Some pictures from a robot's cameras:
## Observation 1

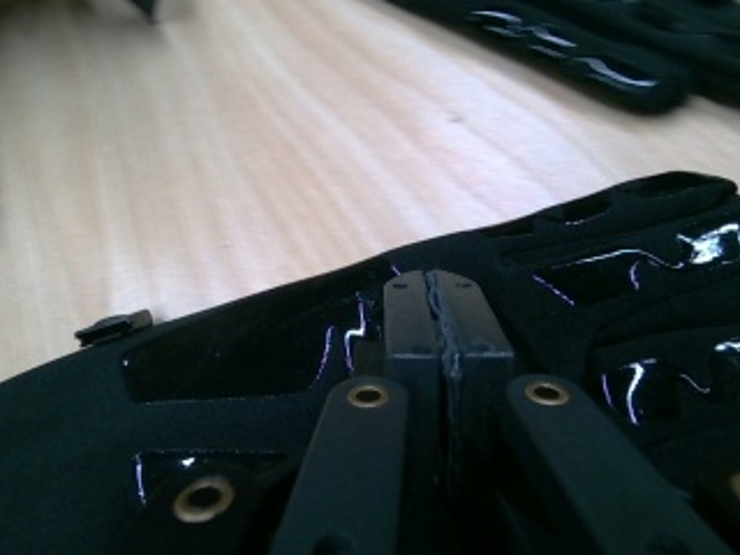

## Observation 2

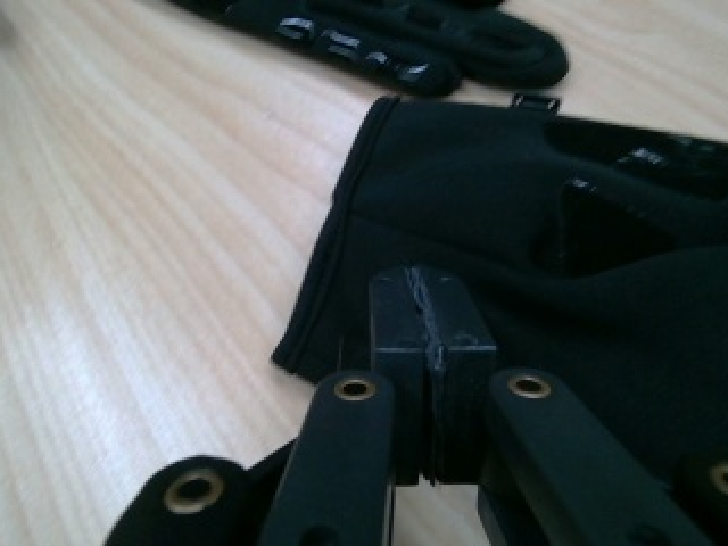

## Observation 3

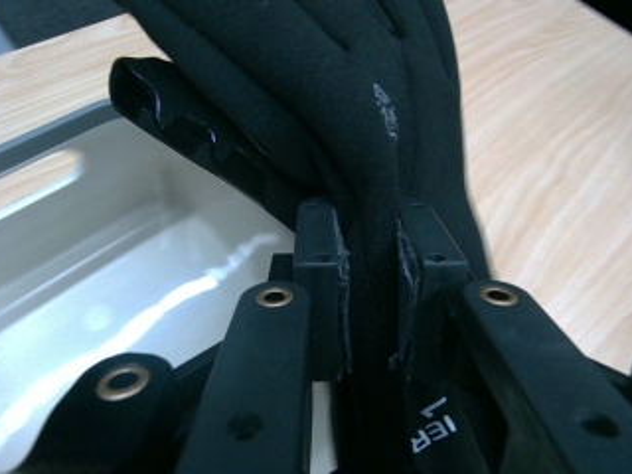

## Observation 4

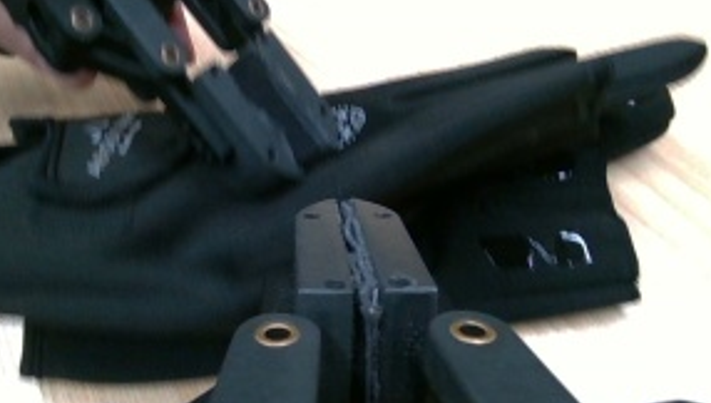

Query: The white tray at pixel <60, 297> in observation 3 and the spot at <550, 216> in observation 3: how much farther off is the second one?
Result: 0.090 meters
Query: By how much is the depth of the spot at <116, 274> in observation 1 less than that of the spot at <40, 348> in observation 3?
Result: 0.101 meters
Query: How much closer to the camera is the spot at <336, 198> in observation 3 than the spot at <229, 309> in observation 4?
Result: 0.046 meters
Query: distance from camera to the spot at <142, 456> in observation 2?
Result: 0.111 meters
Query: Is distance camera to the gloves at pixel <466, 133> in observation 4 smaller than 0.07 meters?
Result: no
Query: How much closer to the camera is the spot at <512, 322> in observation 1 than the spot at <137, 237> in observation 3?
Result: 0.186 meters
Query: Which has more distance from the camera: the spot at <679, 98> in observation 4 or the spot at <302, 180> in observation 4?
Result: the spot at <679, 98> in observation 4
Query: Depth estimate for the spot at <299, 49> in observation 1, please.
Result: 0.170 meters
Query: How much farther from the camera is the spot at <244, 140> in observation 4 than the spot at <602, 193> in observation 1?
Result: 0.040 meters
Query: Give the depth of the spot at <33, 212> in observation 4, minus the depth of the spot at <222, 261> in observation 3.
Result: -0.115 meters
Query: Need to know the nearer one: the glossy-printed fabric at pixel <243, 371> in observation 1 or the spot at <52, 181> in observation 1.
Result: the glossy-printed fabric at pixel <243, 371> in observation 1
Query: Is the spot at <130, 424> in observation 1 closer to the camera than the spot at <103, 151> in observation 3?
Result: yes
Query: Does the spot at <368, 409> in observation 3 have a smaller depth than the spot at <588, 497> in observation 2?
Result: no
